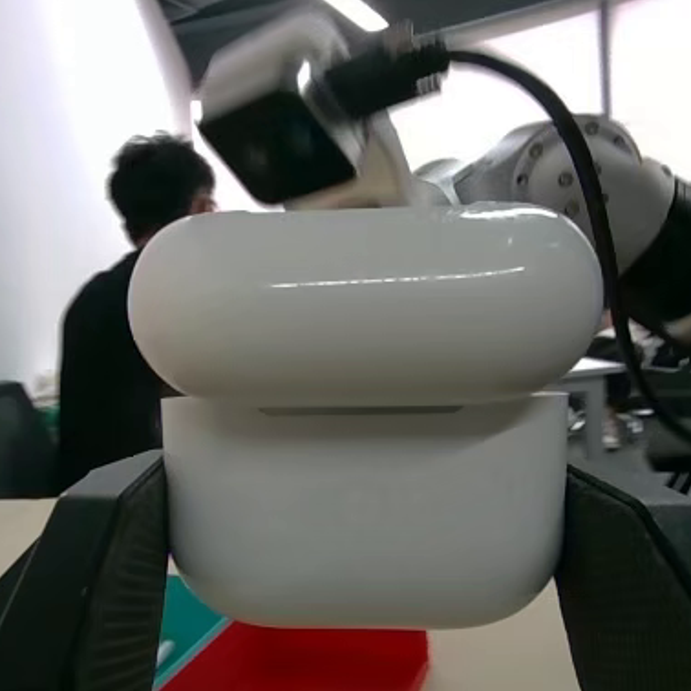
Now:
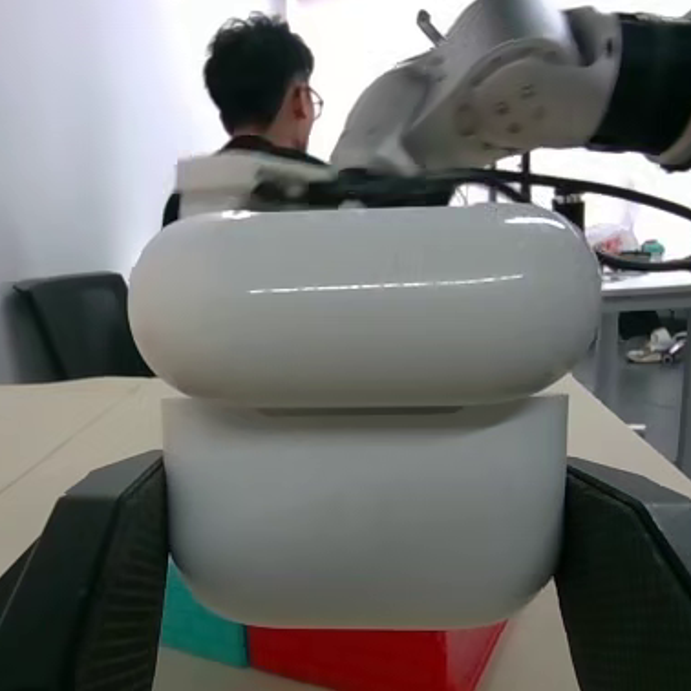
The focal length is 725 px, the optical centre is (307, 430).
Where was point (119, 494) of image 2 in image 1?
on the gripper
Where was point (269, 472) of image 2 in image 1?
moved
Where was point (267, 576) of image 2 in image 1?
moved
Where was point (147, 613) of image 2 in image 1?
on the gripper
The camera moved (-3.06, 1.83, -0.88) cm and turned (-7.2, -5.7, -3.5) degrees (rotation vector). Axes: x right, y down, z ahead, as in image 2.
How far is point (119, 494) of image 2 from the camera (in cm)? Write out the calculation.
Match in image 1: it moves with the camera, so can't triangulate
Depth ≈ 7.9 cm
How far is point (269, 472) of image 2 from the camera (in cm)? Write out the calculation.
Match in image 1: it moved, so can't triangulate
Depth ≈ 8.6 cm
